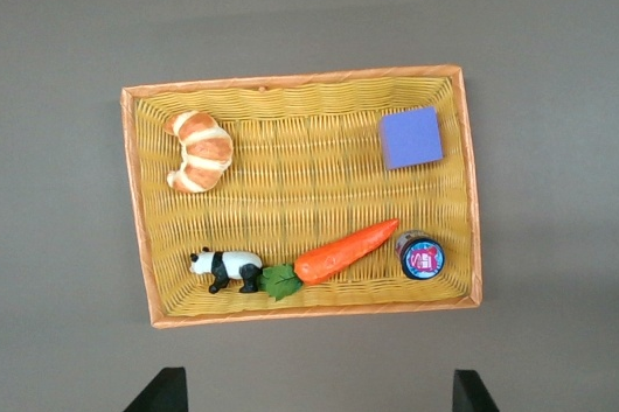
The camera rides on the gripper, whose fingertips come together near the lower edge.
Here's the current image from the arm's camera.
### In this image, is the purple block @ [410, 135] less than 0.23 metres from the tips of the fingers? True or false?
False.

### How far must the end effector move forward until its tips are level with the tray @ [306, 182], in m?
0.425 metres.

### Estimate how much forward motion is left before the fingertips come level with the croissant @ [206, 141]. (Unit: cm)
37.6 centimetres.

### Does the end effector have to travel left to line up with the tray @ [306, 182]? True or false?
True.

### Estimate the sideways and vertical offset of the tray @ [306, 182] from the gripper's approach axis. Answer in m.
Left 0.044 metres; up 0.080 metres.

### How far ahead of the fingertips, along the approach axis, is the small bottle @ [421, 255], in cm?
33.8 centimetres.

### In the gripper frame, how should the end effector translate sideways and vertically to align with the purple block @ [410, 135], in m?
Right 0.080 metres; up 0.133 metres.

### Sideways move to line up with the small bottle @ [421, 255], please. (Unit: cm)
Right 9.0 centimetres.

